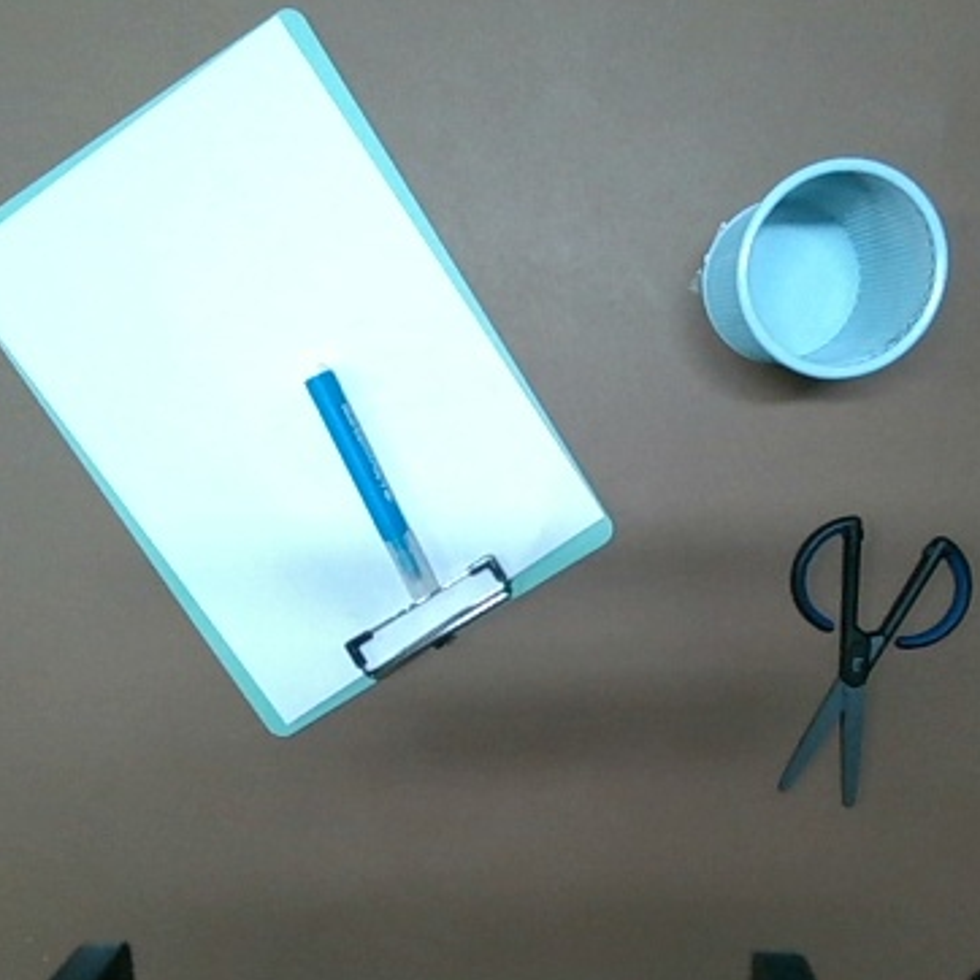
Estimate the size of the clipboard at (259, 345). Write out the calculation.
True size ≈ 31.0 cm
Opposite edges: (114, 128), (454, 637)
Size in pixels = sqrt((454 - 114)^2 + (637 - 128)^2) = 612 px
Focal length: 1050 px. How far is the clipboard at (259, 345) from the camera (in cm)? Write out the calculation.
Distance from the camera = focal length * true size / size in pixels = 1050 * 31.0 / 612 = 53.2 cm
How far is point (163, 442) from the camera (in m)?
0.553
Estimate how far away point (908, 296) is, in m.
0.467
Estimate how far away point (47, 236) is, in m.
0.531
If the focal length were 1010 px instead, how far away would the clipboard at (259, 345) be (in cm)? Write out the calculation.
Distance from the camera = focal length * true size / size in pixels = 1010 * 31.0 / 612 = 51.2 cm
